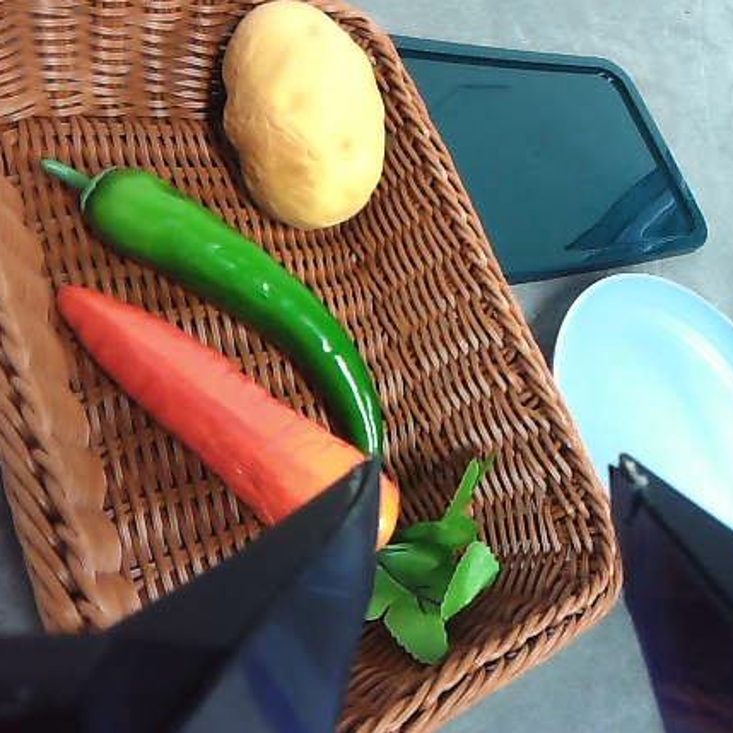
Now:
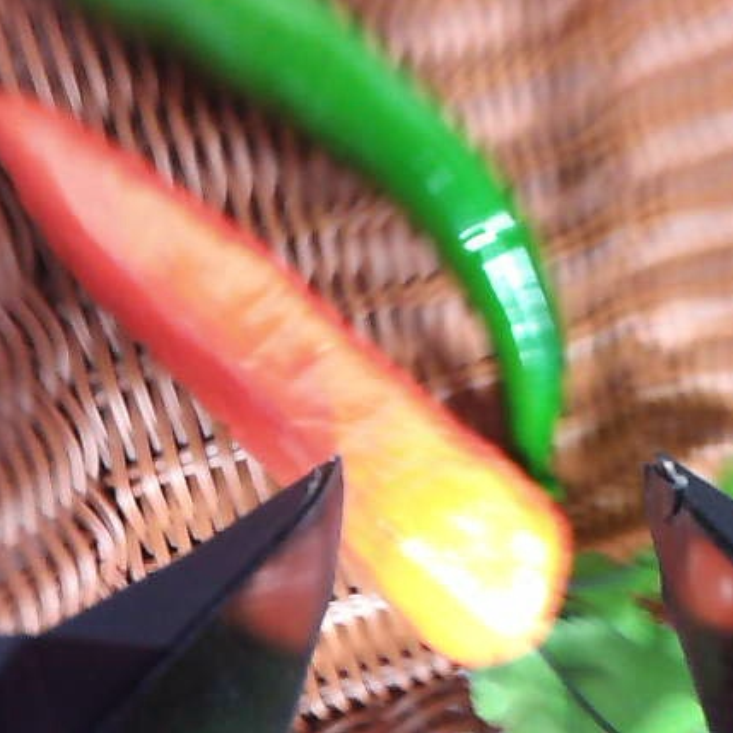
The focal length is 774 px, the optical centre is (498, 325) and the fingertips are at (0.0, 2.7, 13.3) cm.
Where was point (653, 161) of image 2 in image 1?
[406, 329]
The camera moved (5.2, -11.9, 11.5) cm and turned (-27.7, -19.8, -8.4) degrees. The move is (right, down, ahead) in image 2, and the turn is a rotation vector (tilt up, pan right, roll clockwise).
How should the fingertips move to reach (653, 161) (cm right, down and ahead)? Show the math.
Same point in image 1: (406, 329)
Lens distortion: small
Without the rotation = (406, 329) rotated by (27.7, 19.8, 8.4) degrees = (719, -78)
Disparity in y = -78 - 161 = -239 px
Pixels from centre = -78 - 325 = -403 px
Depth = (focal length * move down - pixels from centre * move ahead) / disparity = (774 * (-11.9) - (-403) * 11.5) / (-239) = (-9210.6 - (-4634.5)) / (-239) = -4576.1 / (-239) = 19.1 cm
Right of the camera = (x - centre x) * depth / focal length = (653 - 498) * 19.1 / 774 = 3.8 cm
Down from the camera = (y - centre y) * depth / focal length = (161 - 325) * 19.1 / 774 = -4.0 cm
From the fingertips = (right, down, depth) - fingertips = (3.8, -4.0, 19.1) - (0.0, 2.7, 13.3) = (3.8, -6.7, 5.8) cm
Would closing now pinch that exact spot? no
